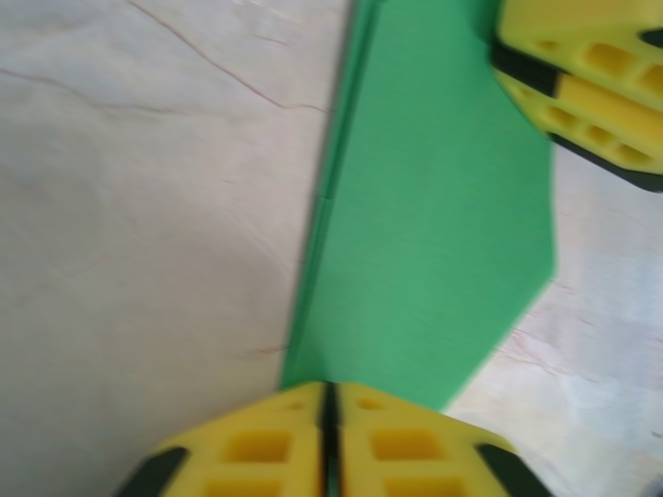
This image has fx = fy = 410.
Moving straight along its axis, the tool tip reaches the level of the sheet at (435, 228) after 3 cm.
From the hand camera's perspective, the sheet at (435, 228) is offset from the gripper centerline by 3 cm up.
